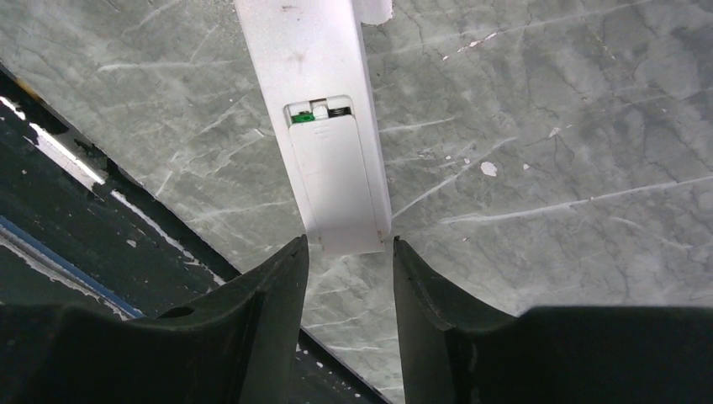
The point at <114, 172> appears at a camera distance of 17 cm.
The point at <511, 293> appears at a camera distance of 19 cm.
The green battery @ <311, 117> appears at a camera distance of 12 cm.
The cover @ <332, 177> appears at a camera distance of 14 cm.
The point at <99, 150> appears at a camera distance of 16 cm.
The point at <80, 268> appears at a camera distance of 19 cm.
